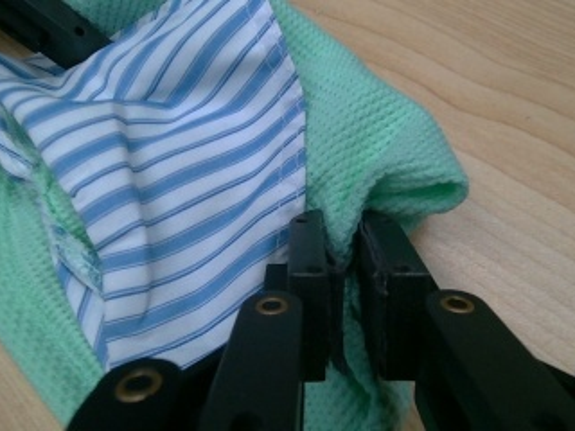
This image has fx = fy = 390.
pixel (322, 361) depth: 7.3 cm
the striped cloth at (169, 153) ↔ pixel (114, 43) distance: 4.8 cm
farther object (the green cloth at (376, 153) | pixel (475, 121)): pixel (475, 121)
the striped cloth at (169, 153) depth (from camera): 11.0 cm
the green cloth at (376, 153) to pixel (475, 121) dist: 6.1 cm
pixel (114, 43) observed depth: 12.7 cm
